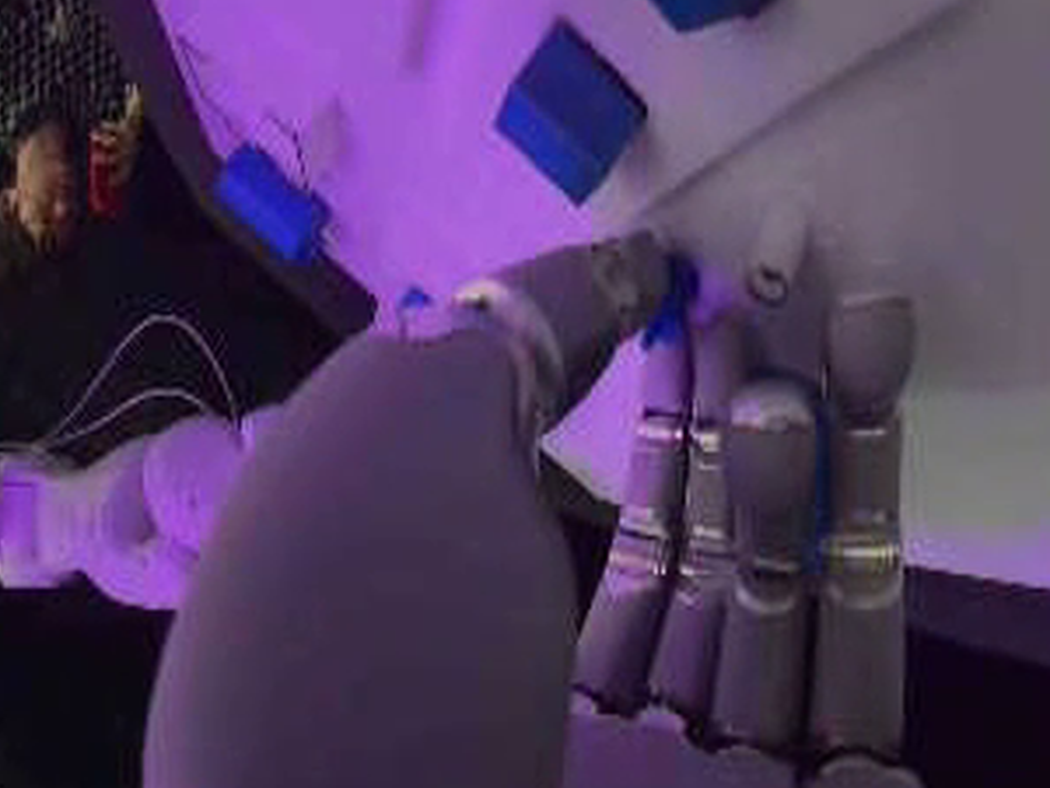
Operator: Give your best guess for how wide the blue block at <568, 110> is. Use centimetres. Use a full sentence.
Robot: A grasp on the blue block at <568, 110> requires a jaw opening of about 2.1 cm.
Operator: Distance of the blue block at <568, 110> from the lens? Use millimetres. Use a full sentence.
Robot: The z-distance from the camera to the blue block at <568, 110> is 76 mm.
